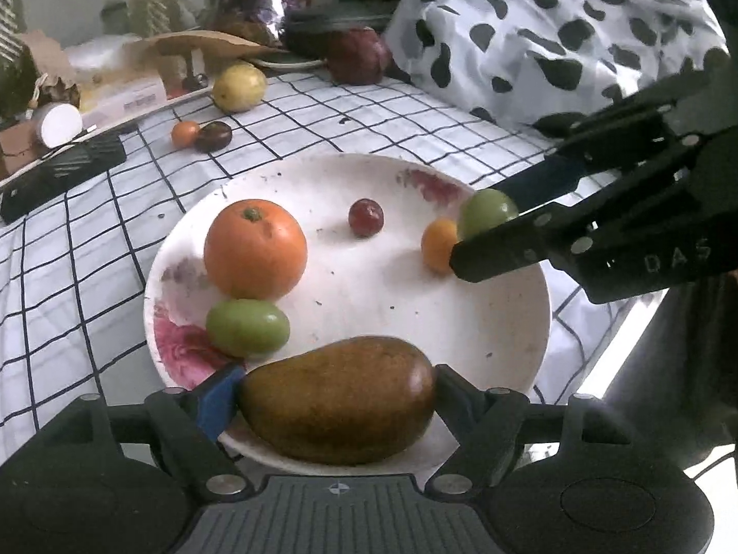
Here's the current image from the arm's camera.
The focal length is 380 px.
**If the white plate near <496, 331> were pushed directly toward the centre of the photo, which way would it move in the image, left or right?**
Left.

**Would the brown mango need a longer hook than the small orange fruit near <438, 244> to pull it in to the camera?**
No.

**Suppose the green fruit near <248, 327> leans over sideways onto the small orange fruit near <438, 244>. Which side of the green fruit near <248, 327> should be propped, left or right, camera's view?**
Right.

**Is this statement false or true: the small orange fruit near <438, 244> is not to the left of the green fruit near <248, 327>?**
True.

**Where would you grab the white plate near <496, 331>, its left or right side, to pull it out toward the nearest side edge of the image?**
Right.

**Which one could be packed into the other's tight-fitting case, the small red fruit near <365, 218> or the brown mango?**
The small red fruit.

